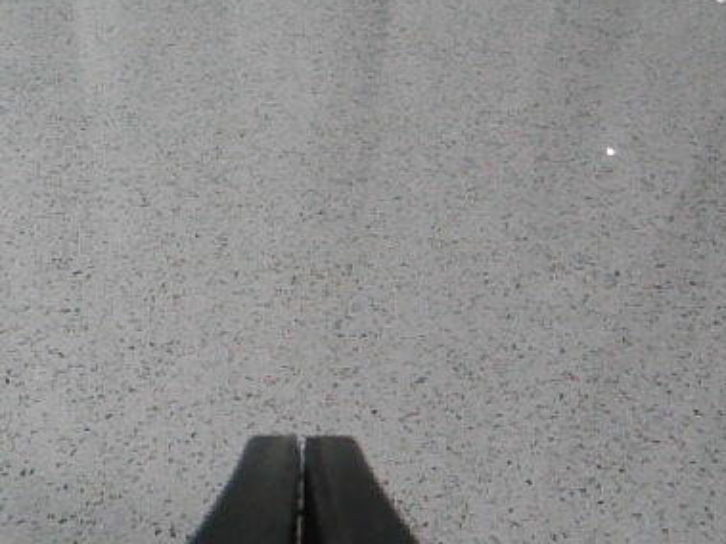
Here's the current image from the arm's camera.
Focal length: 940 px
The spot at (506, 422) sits 40.7 centimetres from the camera.
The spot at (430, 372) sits 42.4 centimetres from the camera.
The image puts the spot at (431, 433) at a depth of 39.9 centimetres.
